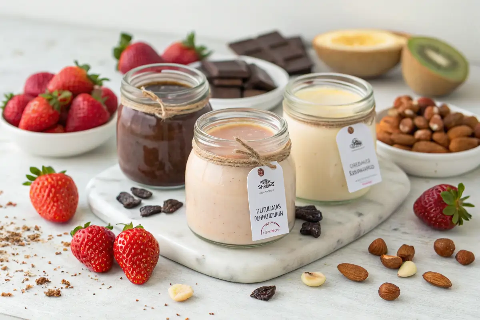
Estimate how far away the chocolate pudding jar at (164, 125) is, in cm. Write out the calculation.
Edge pixels: (164, 63), (164, 188)
True size ~ 9.9 cm
Apparent size = 188 - 63 = 125 px
Focal length ~ 1210 px
Distance = focal length * true size / apparent size = 1210 * 9.9 / 125 = 95.8 cm
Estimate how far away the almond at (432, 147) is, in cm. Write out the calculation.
Edge pixels: (411, 148), (448, 150)
True size ~ 3.1 cm
Apparent size = sqrt((448 - 411)**2 + (150 - 148)**2) = 37 px
Distance = focal length * true size / apparent size = 1210 * 3.1 / 37 = 101.4 cm
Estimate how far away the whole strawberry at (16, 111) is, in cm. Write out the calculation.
Edge pixels: (25, 94), (9, 123)
True size ~ 2.9 cm
Apparent size = sqrt((25 - 9)**2 + (123 - 94)**2) = 33 px
Distance = focal length * true size / apparent size = 1210 * 2.9 / 33 = 106.3 cm
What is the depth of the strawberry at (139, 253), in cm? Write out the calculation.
Edge pixels: (139, 224), (139, 284)
True size ~ 4.3 cm
Apparent size = 284 - 224 = 60 px
Distance = focal length * true size / apparent size = 1210 * 4.3 / 60 = 86.7 cm
